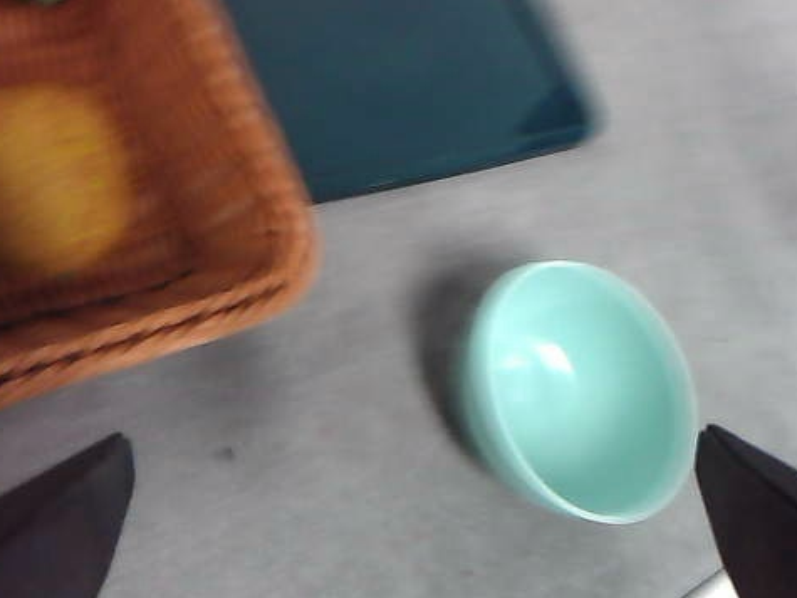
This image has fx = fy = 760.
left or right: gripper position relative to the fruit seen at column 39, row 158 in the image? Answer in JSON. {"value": "right"}
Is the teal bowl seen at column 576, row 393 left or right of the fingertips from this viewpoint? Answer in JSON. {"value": "right"}
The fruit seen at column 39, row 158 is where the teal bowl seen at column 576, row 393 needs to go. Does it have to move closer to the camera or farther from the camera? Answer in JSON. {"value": "closer"}
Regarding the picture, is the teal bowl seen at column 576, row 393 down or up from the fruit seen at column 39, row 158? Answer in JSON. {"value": "down"}
